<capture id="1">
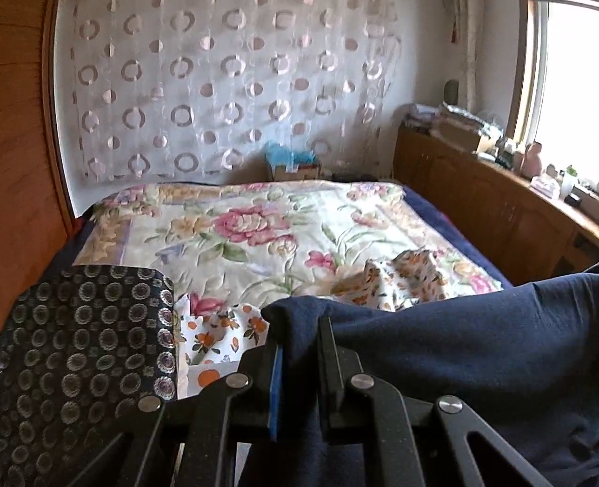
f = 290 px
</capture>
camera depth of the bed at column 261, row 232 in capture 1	919 mm
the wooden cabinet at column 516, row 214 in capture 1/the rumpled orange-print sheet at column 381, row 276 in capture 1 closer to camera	The rumpled orange-print sheet
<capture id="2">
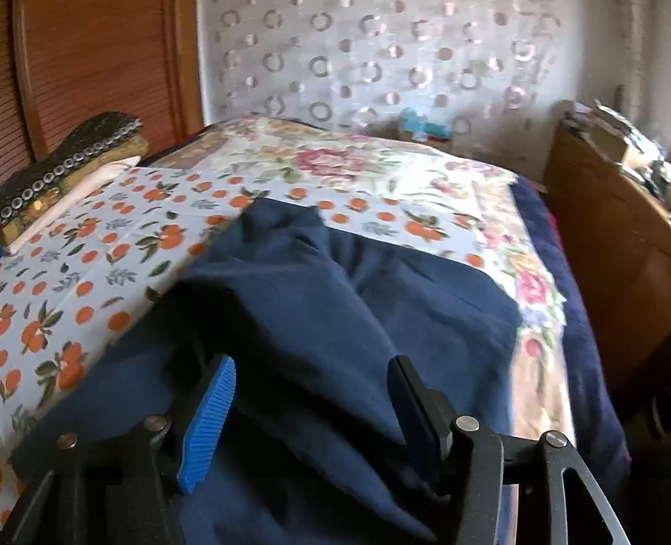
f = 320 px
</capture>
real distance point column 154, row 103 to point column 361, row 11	1372 mm
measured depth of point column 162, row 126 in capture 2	1119 mm
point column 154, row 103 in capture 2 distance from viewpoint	1030 mm
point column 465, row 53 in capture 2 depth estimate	1549 mm
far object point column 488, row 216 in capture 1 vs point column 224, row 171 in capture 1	Point column 224, row 171 in capture 1
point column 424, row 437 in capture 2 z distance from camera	75 mm
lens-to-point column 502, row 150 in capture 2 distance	1871 mm
